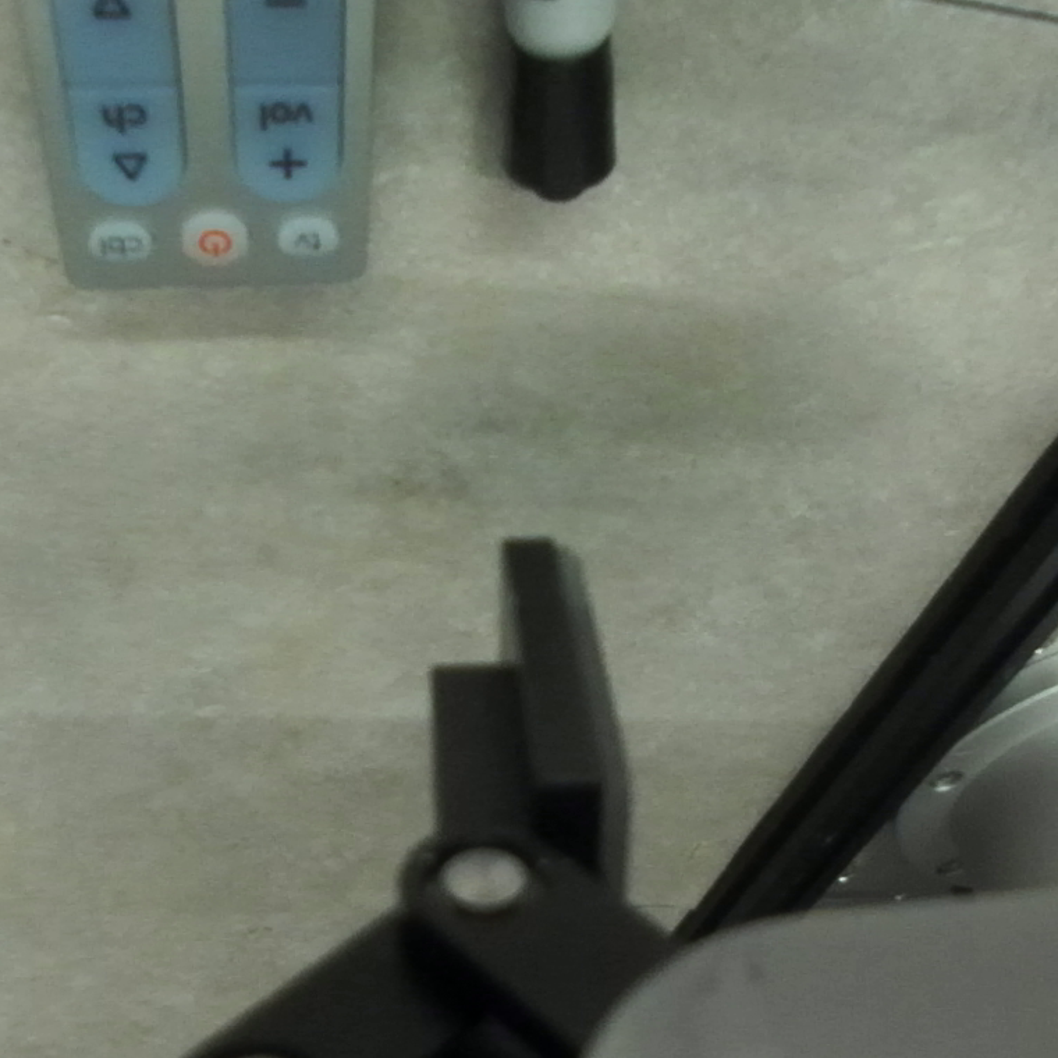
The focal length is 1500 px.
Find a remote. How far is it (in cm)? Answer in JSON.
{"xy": [201, 85], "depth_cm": 20.6}
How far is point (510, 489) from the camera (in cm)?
31.1
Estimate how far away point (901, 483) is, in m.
0.326
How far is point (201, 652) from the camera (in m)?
0.341
